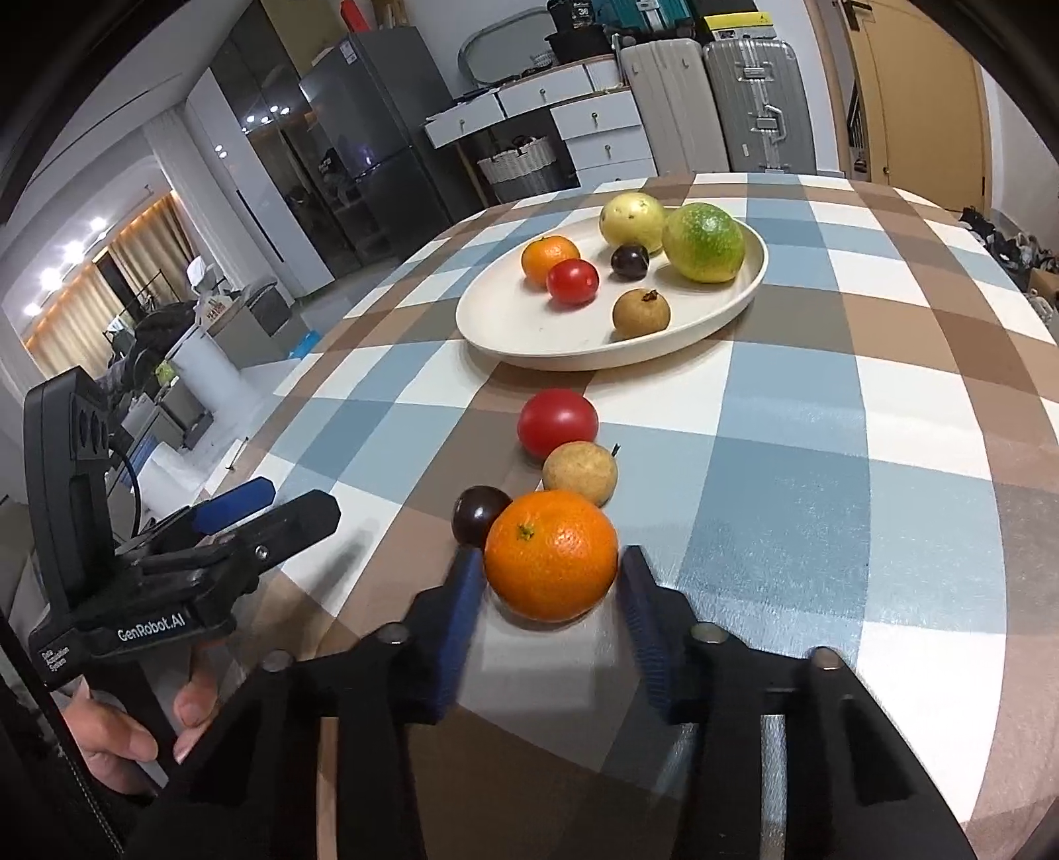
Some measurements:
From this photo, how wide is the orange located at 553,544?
3.9 cm.

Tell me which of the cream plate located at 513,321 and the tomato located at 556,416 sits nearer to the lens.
The tomato.

